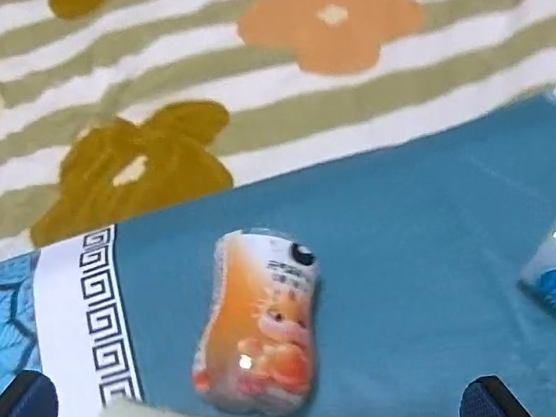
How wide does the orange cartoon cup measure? Approximately 51 millimetres
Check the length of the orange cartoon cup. Approximately 89 millimetres
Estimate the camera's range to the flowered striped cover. Approximately 680 millimetres
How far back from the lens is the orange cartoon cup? Approximately 215 millimetres
